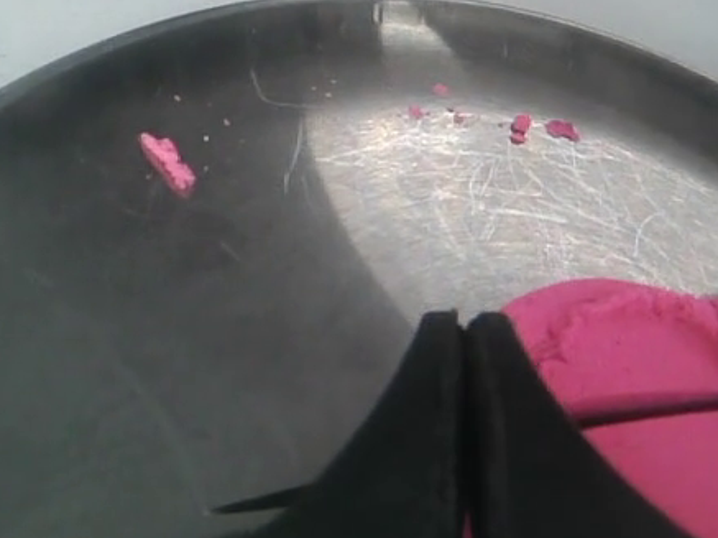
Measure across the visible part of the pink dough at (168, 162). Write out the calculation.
Actual size: about 1.5 cm
Edge pixels: (147, 133), (190, 190)
Apparent size = sqrt((190 - 147)^2 + (190 - 133)^2) = 71 px
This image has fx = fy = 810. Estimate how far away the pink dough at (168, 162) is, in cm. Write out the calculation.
Depth = focal length * actual size / apparent size = 810 * 1.5 / 71 = 17.1 cm
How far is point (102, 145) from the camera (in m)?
0.161
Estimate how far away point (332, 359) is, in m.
0.152
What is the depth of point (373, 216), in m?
0.179
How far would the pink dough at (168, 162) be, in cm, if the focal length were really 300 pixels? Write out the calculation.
Depth = focal length * actual size / apparent size = 300 * 1.5 / 71 = 6.3 cm
